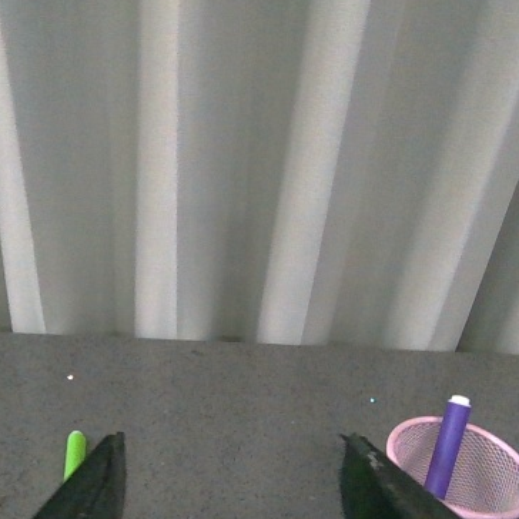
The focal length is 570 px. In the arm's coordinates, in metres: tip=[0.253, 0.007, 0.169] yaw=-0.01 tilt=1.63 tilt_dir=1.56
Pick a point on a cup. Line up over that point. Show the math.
Cup: at (475, 479)
Where the gripper would land: below the image
Offset right in the image: about 0.211 m
Offset up in the image: about 0.231 m
Image right, in the arm's axes = (cos(yaw), sin(yaw)) = (cos(-0.01), sin(-0.01)) = (1.000, -0.010)
Image up, in the arm's axes = (-sin(yaw), cos(yaw)) = (0.010, 1.000)
Move = offset right * image right + offset up * image up = 0.211 * (1.000, -0.010) + 0.231 * (0.010, 1.000) = (0.213, 0.229) m
New position = tip + move = (0.253, 0.007) + (0.213, 0.229) = (0.466, 0.236) m
Length of the move = sqrt(0.213^2 + 0.229^2) = 0.313 m
Lined up before the move (within 0.02 m)? 0.313 >= 0.02, so no
